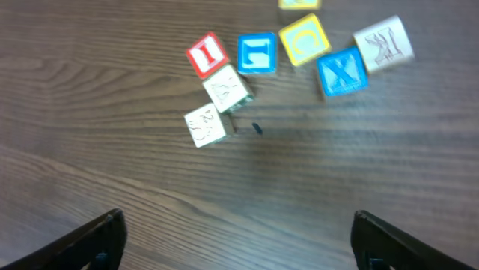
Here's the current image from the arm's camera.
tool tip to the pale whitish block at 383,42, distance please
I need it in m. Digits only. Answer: 0.159
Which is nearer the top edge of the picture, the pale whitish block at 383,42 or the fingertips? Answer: the pale whitish block at 383,42
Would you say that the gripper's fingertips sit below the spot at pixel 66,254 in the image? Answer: no
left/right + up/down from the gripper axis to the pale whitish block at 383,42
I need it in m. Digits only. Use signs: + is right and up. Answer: [0.101, 0.059]
